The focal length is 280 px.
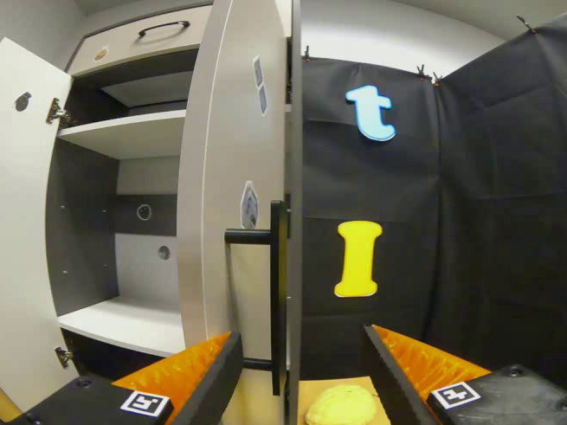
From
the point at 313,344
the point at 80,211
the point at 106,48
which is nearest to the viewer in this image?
the point at 106,48

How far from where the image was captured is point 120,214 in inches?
27.42

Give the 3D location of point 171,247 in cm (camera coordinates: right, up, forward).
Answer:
(-29.7, -10.5, 68.7)

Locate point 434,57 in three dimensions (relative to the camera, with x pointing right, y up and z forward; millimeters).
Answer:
(803, 935, 1088)

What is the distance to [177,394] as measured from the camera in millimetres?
78

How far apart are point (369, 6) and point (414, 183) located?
1259 millimetres

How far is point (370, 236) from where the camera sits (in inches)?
37.28

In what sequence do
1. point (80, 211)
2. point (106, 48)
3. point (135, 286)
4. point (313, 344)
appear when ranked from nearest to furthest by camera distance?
point (106, 48) → point (80, 211) → point (135, 286) → point (313, 344)

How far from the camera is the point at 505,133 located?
669 mm

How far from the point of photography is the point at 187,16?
15.94 inches

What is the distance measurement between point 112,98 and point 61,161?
0.895 ft

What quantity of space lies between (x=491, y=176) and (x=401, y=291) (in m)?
0.58

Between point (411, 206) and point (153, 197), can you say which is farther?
point (411, 206)

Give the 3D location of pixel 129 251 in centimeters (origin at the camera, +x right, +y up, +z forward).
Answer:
(-43.9, -12.7, 69.3)

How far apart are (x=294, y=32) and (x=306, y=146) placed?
0.59 meters

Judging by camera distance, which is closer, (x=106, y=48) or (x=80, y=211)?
(x=106, y=48)

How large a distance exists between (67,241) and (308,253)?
2.412ft

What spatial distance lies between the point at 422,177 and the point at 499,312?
644 millimetres

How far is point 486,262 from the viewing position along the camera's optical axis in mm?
732

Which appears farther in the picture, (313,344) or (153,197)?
(313,344)

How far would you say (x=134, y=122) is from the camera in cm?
41.5

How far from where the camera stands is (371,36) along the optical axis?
1.08 metres

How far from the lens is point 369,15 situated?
111.5 centimetres
